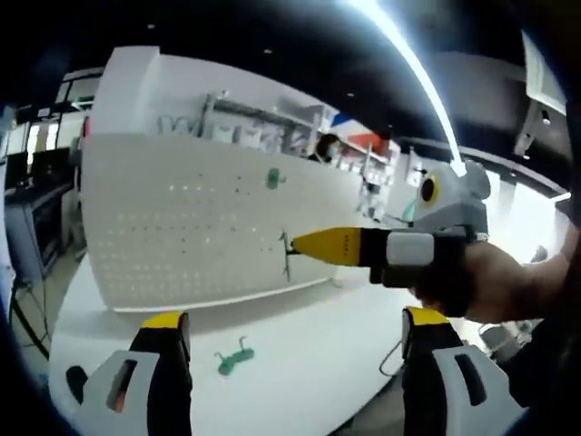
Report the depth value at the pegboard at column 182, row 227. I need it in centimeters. 31.9 cm
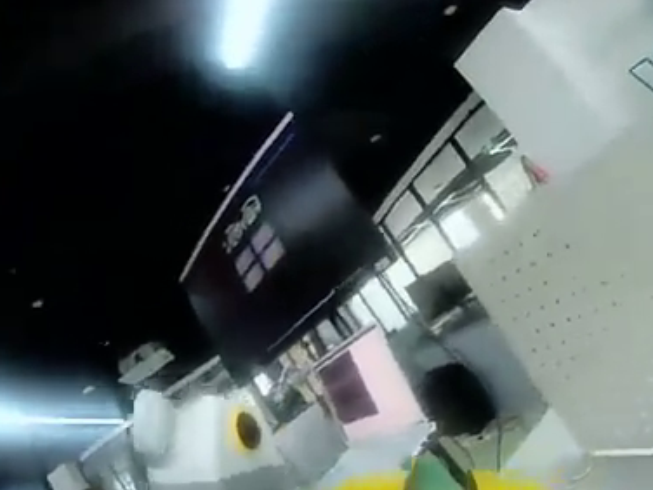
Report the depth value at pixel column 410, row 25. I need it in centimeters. 229.9 cm
